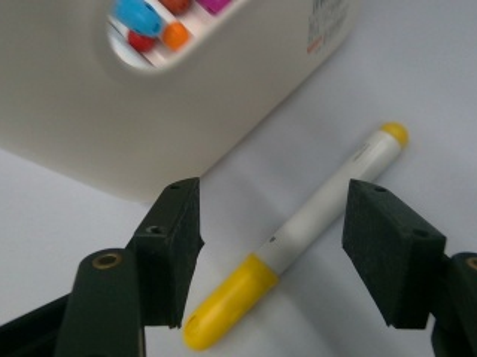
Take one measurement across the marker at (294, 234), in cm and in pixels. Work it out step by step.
Real span ≈ 1.4 cm
Endpoints: (284, 224), (306, 246)
Span in pixels = √((306 − 284)² + (246 − 224)²) = 31 px
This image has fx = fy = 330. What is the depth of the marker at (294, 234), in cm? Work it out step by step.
Distance = focal length × real span / span in pixels = 330 × 1.4 / 31 = 14.9 cm
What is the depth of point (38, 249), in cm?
17.4
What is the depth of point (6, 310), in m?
0.17
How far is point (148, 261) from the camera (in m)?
0.07
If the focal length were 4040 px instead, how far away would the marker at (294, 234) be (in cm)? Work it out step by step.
Distance = focal length × real span / span in pixels = 4040 × 1.4 / 31 = 182.5 cm
